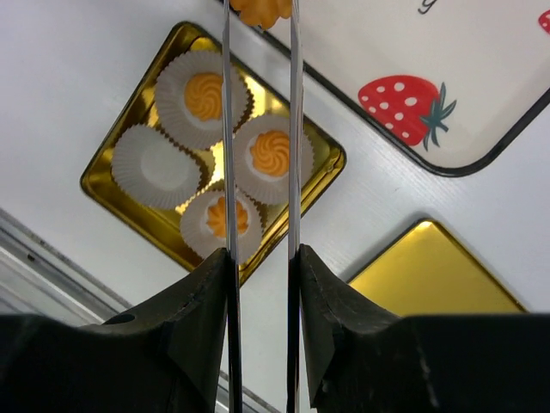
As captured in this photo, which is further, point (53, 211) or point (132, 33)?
point (53, 211)

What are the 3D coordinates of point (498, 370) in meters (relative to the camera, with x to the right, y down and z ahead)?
(0.020, 0.015, 0.031)

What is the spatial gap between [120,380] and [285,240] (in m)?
0.304

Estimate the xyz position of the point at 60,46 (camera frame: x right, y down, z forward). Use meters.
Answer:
(-0.204, -0.154, 0.317)

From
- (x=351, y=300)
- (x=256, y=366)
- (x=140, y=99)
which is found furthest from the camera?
(x=256, y=366)

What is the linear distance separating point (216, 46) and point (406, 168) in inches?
7.94

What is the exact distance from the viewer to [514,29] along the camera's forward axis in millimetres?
275

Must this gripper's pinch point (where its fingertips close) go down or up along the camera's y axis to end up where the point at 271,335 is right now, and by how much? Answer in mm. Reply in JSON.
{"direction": "down", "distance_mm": 124}

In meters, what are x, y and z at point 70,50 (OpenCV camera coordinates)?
(-0.196, -0.150, 0.318)

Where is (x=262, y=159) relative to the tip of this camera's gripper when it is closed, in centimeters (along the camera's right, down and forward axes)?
(-0.8, -6.5, 16.4)

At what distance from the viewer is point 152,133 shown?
30.7 cm

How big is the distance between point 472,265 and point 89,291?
42.1 centimetres

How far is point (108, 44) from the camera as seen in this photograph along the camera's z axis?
313mm

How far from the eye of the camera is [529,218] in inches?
12.49

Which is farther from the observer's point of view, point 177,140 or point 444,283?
point 444,283

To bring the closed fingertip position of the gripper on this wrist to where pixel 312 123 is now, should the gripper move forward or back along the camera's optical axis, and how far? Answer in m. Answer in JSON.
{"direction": "forward", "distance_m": 0.150}

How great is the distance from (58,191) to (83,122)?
0.272 ft

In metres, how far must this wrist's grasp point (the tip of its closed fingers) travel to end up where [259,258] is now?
0.186

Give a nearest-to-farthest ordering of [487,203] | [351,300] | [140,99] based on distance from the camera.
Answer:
1. [351,300]
2. [140,99]
3. [487,203]

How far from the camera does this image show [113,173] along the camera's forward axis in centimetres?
30.9

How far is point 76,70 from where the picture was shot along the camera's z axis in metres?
0.323

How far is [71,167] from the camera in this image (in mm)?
351

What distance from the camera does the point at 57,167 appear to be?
35.2 cm

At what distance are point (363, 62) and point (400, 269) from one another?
0.202 m

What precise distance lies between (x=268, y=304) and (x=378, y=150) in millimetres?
198

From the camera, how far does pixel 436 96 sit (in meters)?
0.295

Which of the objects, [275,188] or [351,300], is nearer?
[351,300]
